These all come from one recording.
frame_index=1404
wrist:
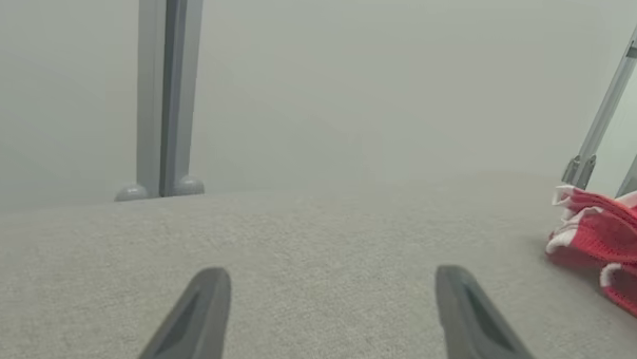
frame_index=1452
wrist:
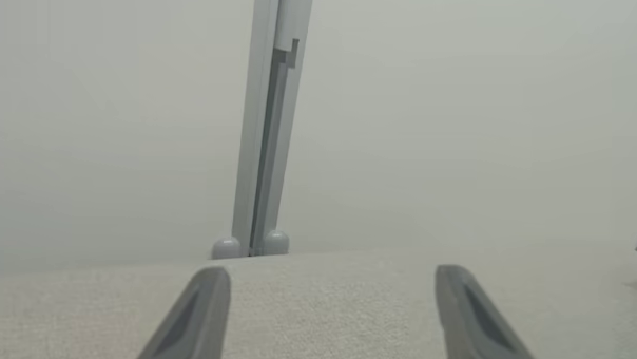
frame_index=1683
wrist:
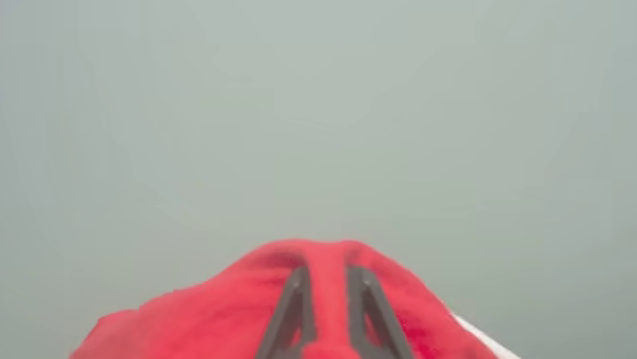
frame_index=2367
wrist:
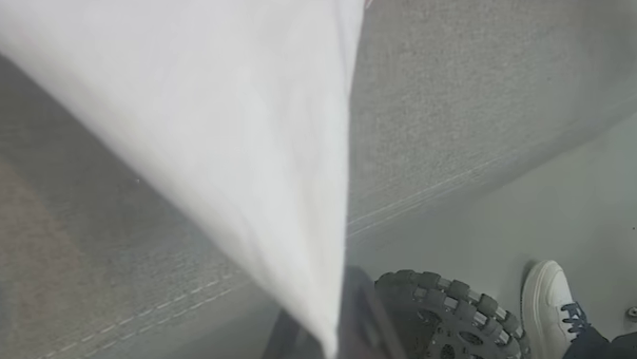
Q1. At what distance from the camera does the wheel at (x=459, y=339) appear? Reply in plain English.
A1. Depth: 62 cm.

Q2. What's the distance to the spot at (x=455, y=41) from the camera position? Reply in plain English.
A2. Depth: 25 cm.

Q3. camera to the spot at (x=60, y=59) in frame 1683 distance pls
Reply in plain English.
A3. It's roughly 52 cm from the lens.

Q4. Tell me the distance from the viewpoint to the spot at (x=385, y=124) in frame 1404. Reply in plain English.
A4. That's 82 cm.

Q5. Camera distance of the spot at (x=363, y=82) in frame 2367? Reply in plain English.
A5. Roughly 21 cm from the viewpoint.

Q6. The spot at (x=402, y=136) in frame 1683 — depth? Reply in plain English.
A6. Close to 55 cm.

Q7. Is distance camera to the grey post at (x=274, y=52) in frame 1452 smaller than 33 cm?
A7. no

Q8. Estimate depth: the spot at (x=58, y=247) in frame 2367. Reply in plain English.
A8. Its depth is about 14 cm.

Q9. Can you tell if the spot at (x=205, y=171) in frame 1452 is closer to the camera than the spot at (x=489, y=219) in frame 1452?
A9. yes

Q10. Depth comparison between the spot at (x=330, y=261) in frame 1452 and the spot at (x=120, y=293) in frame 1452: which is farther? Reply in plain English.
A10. That's the spot at (x=330, y=261) in frame 1452.

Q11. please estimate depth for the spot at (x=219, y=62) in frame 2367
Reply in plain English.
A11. 12 cm, roughly.

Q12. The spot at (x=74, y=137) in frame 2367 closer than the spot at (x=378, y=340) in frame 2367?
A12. no

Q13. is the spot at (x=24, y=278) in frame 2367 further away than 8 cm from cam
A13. yes

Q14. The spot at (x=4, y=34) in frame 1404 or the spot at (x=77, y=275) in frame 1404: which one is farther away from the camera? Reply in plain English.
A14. It would be the spot at (x=4, y=34) in frame 1404.

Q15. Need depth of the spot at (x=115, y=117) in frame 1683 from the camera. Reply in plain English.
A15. About 54 cm.

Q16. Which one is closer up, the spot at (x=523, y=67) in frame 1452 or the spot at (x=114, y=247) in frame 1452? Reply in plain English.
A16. The spot at (x=114, y=247) in frame 1452, by the look of it.

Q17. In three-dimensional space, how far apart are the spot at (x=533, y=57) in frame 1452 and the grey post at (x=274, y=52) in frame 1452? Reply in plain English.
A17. ~42 cm

